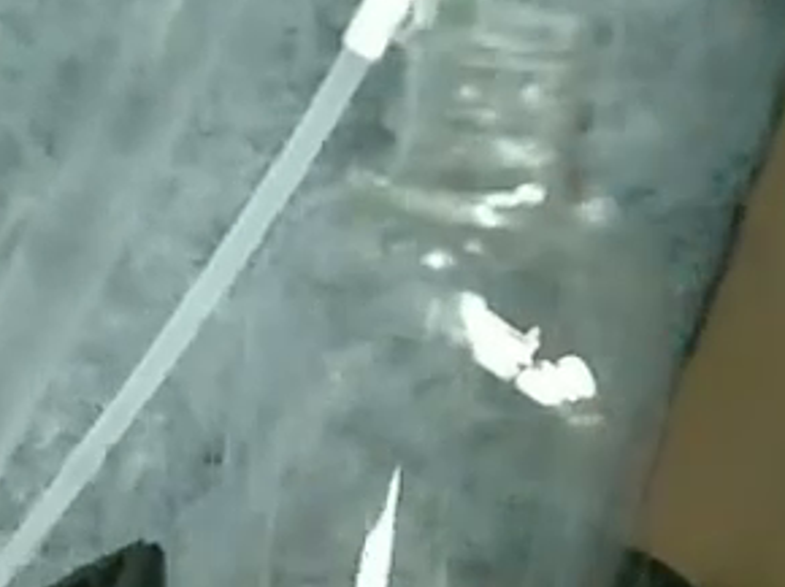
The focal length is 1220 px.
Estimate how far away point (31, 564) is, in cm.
15.3
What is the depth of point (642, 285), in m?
0.14
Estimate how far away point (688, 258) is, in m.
0.13
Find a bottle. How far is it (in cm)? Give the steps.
Pixel: (437, 493)
Endpoints: (246, 472), (625, 537)
Apparent size = √((625 − 246)² + (537 − 472)²) = 385 px
True size ≈ 4.6 cm
Distance from the camera = focal length × true size ÷ apparent size = 1220 × 4.6 ÷ 385 = 14.6 cm
